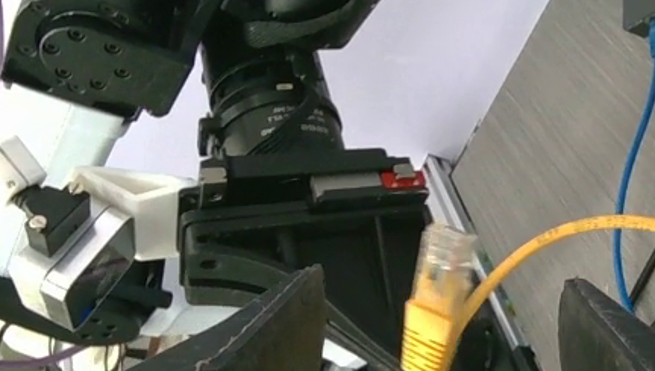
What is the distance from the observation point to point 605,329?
0.097 metres

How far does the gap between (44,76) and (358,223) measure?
0.489 feet

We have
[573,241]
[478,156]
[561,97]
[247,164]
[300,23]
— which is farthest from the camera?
[478,156]

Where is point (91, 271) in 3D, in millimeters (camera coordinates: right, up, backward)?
(-85, -32, -259)

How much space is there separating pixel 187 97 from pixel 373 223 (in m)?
0.565

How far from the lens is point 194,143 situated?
0.835 metres

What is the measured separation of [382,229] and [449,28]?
0.565m

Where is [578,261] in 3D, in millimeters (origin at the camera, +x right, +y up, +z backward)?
(226, -68, -562)

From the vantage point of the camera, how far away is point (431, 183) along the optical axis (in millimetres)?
871

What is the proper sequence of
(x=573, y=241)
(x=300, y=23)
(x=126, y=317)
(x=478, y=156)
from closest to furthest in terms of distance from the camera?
(x=300, y=23)
(x=126, y=317)
(x=573, y=241)
(x=478, y=156)

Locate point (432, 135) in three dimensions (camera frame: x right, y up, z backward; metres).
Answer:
(0.144, 0.067, -0.880)

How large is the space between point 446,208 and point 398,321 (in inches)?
22.08

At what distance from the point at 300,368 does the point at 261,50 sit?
0.688 feet

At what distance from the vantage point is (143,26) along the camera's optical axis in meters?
0.294

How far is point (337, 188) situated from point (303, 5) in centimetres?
7.8

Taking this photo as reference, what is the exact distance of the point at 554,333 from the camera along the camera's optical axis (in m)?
0.572

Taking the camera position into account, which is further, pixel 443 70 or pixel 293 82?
pixel 443 70

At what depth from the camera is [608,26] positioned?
58.9cm

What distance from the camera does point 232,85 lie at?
0.309 metres

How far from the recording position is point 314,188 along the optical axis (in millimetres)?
269

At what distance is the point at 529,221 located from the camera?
643mm

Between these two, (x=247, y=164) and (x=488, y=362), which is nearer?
(x=247, y=164)
